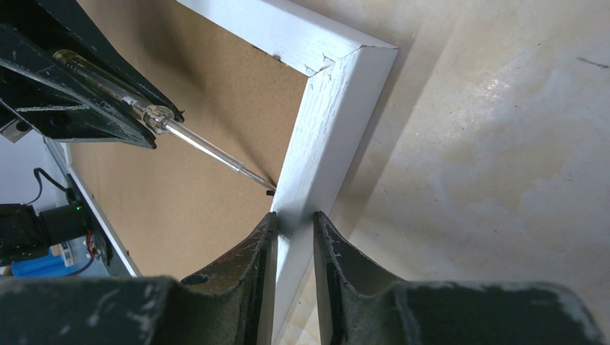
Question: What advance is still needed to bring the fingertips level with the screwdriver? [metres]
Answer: Roughly 0.042 meters

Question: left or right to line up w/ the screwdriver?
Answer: Left

